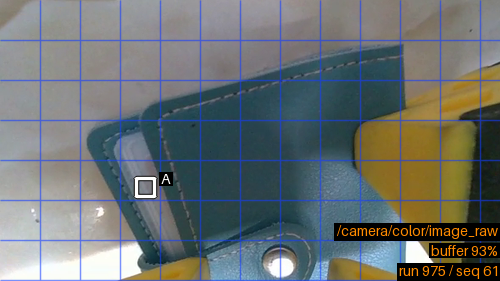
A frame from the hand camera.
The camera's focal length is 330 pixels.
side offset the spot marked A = Left by 1.2 in.
